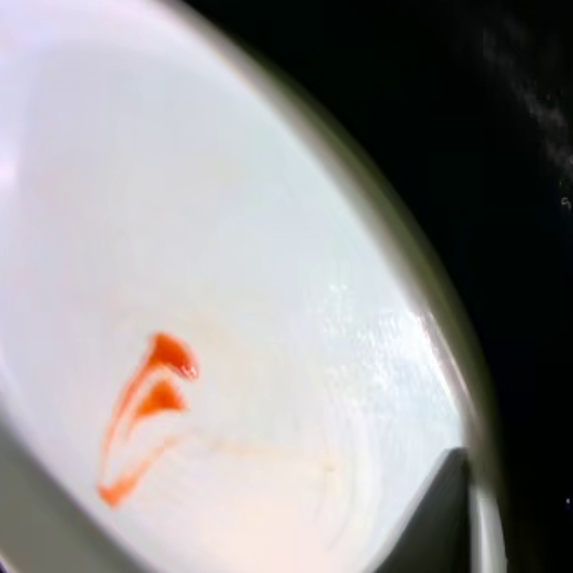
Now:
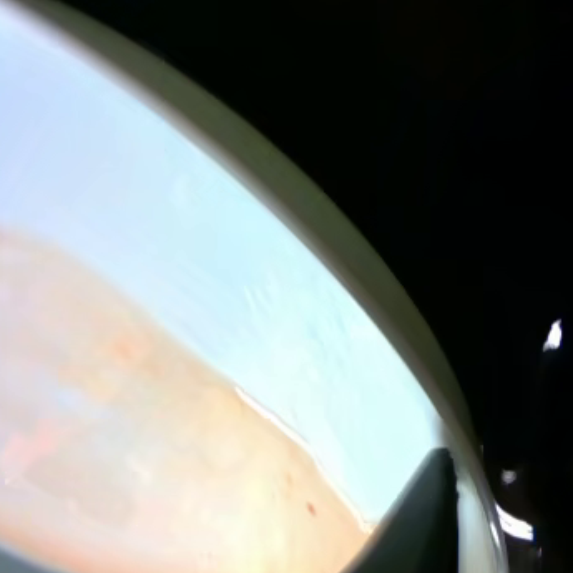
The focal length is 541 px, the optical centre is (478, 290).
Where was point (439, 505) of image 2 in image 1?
on the gripper
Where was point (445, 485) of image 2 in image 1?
on the gripper
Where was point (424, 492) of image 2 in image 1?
on the gripper
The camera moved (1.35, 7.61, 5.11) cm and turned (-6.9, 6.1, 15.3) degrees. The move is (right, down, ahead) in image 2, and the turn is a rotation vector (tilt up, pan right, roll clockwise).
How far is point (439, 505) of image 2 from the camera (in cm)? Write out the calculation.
Match in image 1: it moves with the camera, so can't triangulate
Depth ~ 7.1 cm
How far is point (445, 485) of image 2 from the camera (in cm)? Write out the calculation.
Match in image 1: it moves with the camera, so can't triangulate
Depth ~ 7.8 cm
